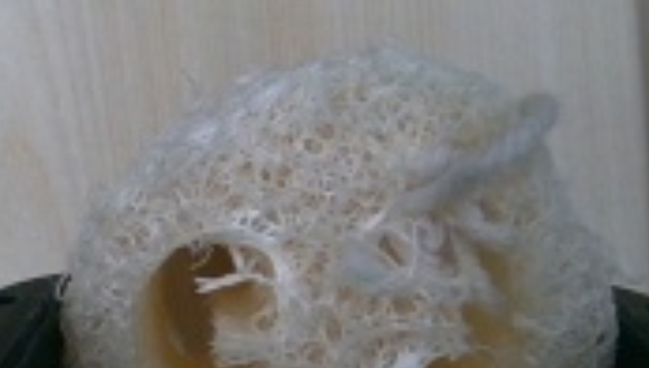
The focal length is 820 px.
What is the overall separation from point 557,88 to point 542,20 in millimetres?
15

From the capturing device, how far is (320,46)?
0.18 meters

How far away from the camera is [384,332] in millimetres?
73

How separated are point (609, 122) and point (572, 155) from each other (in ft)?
0.04

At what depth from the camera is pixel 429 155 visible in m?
0.07

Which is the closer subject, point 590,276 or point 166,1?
point 590,276

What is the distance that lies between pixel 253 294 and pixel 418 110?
0.87 inches

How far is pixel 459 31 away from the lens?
0.18 metres

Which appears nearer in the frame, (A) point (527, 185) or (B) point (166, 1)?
(A) point (527, 185)

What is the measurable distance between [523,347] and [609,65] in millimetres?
126

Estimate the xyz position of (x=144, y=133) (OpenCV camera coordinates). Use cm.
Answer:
(-3.9, -1.1, 17.5)

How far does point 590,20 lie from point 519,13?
0.02 meters

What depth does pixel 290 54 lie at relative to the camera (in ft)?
0.59

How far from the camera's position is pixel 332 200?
71mm

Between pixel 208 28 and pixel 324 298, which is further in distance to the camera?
pixel 208 28

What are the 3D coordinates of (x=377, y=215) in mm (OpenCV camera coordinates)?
(4, 3, 71)

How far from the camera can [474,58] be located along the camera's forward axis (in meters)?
0.18

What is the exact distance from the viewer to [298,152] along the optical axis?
0.07 meters

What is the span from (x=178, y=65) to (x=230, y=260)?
0.11m

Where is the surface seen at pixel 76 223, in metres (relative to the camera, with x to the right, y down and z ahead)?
(-0.054, 0.008, 0.173)

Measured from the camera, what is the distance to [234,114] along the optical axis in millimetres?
72
